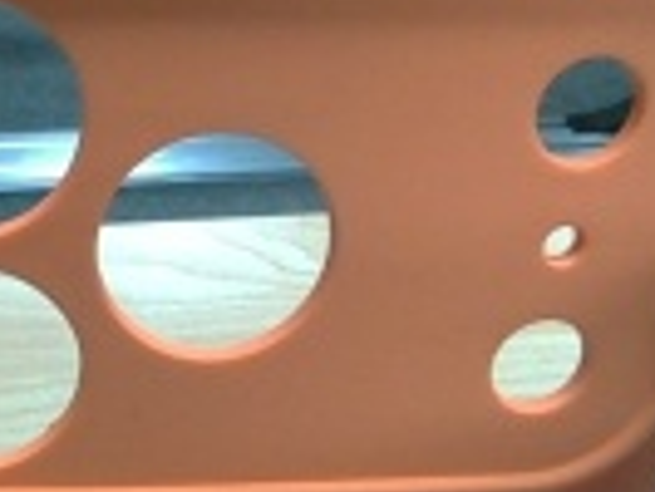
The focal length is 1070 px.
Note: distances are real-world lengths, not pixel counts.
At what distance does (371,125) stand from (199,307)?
276 mm

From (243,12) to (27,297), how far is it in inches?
10.98

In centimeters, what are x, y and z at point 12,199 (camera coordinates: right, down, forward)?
(-36.0, -5.3, 118.2)

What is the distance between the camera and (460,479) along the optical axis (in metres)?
0.094

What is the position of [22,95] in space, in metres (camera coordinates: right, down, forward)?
(-0.393, -0.193, 1.329)

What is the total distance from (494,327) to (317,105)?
24 millimetres

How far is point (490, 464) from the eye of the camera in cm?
9.4

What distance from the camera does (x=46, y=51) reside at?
1.398 metres

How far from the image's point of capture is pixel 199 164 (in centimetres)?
128.3

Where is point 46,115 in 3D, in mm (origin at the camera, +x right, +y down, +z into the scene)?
(-357, -165, 1318)

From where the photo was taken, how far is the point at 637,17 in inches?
3.16

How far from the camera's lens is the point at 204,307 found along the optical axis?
35.0 cm

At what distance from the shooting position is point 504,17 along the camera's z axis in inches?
3.04

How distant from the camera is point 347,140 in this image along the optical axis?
7.8cm

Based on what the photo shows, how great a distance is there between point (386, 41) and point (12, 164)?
1196mm

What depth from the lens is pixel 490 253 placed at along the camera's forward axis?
0.282 feet

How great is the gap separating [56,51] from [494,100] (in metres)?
1.397
